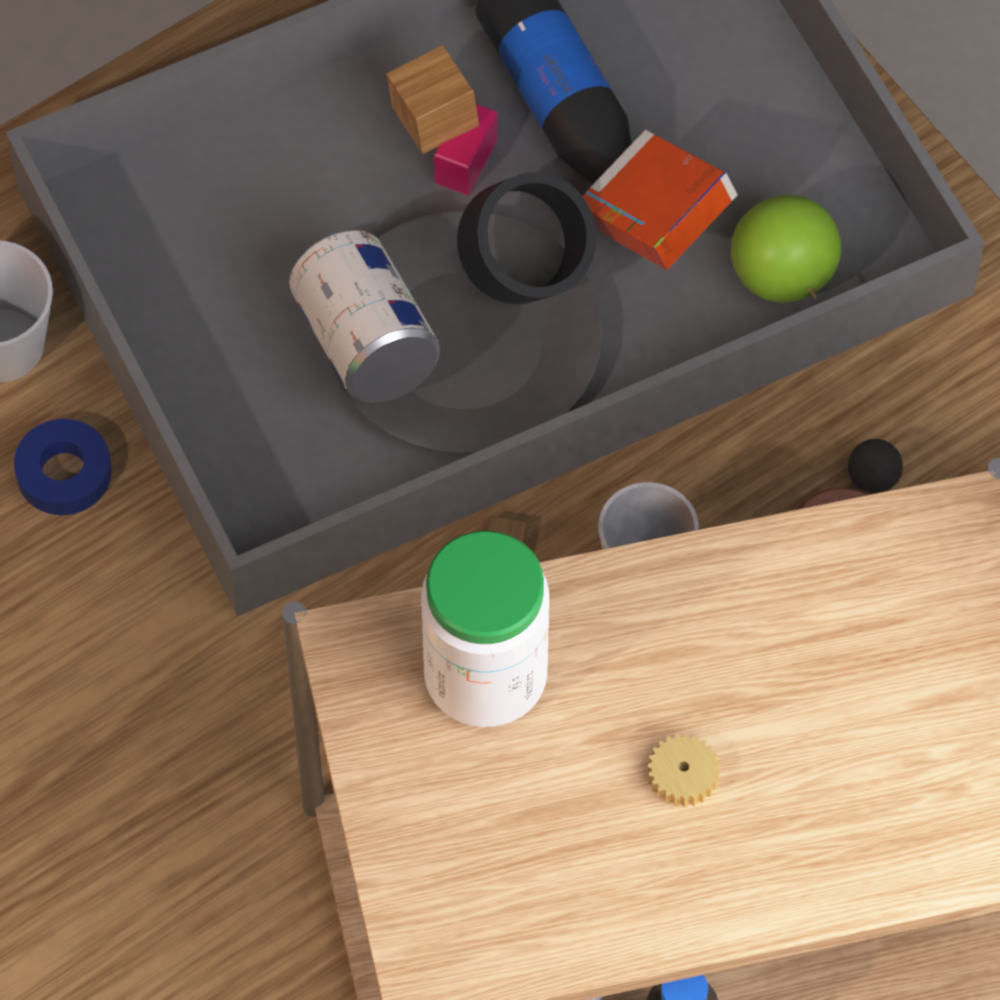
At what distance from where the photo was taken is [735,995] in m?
2.83

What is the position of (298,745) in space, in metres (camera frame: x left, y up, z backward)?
(0.135, -0.165, -2.801)

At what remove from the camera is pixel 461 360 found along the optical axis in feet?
10.04

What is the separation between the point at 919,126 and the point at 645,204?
0.845 feet

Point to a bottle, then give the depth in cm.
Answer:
[558, 82], 310.8 cm

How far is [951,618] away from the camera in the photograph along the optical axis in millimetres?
2628

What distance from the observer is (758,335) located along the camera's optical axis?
2.99m

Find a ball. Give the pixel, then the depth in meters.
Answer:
(875, 466), 2.988 meters

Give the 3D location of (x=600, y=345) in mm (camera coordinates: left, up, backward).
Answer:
(-73, 113, -3051)

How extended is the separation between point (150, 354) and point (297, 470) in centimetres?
14.6

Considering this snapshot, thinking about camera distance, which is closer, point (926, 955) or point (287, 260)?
point (926, 955)

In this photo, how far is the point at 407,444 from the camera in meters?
3.04

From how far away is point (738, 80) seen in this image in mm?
3178

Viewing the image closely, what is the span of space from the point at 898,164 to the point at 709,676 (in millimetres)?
637

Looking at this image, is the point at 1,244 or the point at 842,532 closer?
the point at 842,532

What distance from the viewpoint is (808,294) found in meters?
3.06

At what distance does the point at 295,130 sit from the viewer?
10.357ft

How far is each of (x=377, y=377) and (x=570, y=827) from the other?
1.713 feet

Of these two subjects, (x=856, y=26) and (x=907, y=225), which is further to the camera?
(x=856, y=26)
